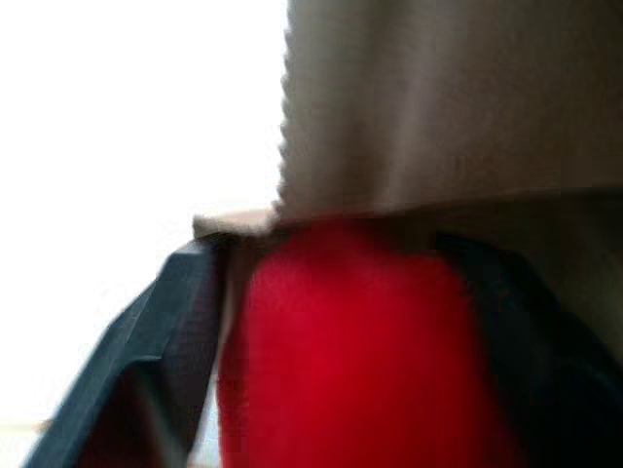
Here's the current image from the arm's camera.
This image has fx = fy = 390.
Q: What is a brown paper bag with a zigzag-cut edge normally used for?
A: It is normally used for carrying or holding things such as groceries or food.
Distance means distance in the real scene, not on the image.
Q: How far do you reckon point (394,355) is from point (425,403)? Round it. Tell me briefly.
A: Roughly 0.01 metres in a straight line.
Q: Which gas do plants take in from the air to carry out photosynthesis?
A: Plants take in carbon dioxide for photosynthesis.
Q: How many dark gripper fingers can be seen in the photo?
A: Two dark gripper fingers can be seen.
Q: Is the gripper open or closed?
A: The gripper is open, with its two dark fingers spread wide apart.
